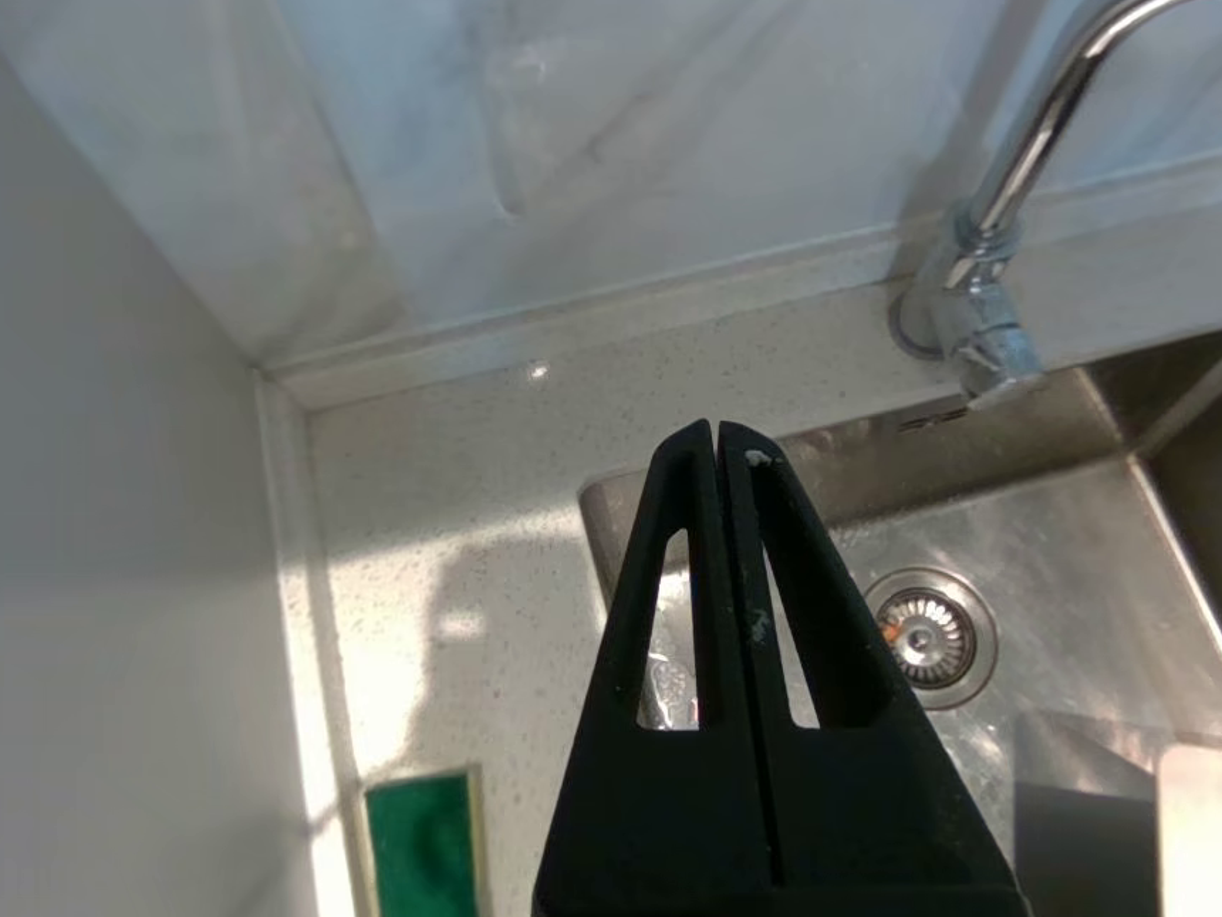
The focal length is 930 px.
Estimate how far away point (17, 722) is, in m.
0.265
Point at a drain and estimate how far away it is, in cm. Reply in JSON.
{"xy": [934, 621], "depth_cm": 74.8}
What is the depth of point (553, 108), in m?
0.411
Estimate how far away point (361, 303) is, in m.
0.515
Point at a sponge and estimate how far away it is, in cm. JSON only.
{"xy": [422, 809], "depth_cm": 48.4}
